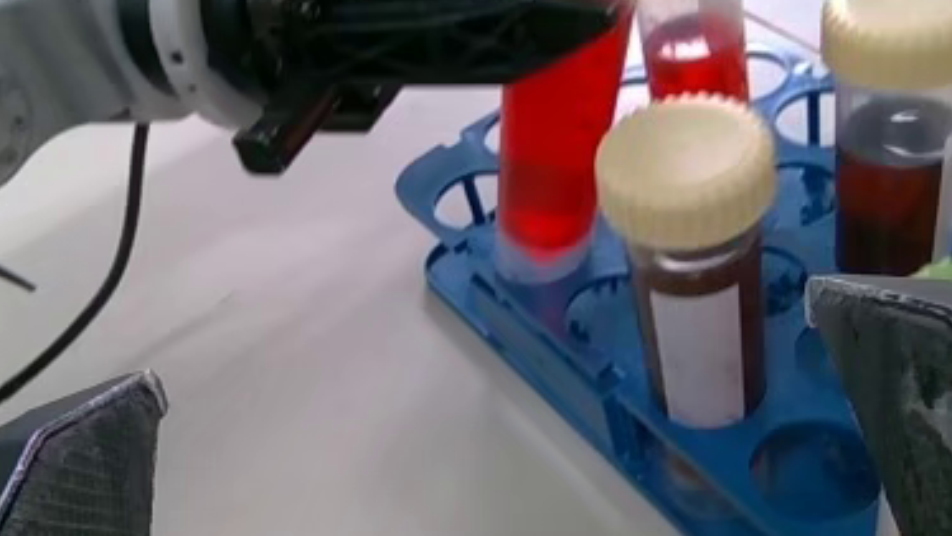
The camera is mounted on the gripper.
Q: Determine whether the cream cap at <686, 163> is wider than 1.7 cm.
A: yes
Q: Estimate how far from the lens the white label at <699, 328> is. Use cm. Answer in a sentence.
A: Seen from the camera, the white label at <699, 328> lies at a depth of 21.2 cm.
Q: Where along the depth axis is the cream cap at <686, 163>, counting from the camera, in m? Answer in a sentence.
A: The distance between the lens and the cream cap at <686, 163> is 0.192 m.
